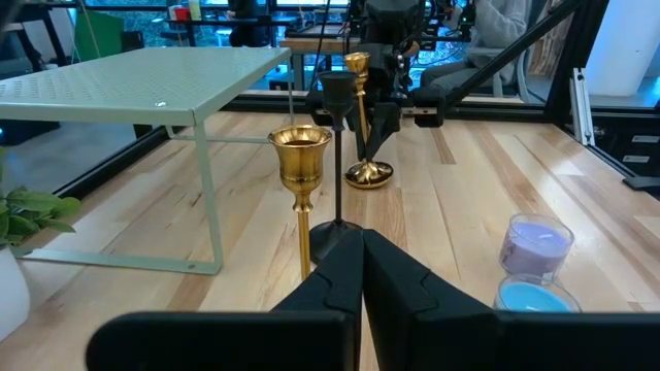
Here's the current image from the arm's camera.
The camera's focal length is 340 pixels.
To avoid the gold holder at (299, 140), the gripper should sidestep right.
toward the gold holder at (299, 140), the camera-relative depth direction for the purple candle holder at (539, 238): closer
Left/right direction to push the gold holder at (299, 140) to the purple candle holder at (539, 238): right.
compared to the black stemmed holder at (337, 80), the purple candle holder at (539, 238) is more to the right in this shot.
Considering only the image's vertical axis, the way the gold holder at (299, 140) lies from the purple candle holder at (539, 238) is up.
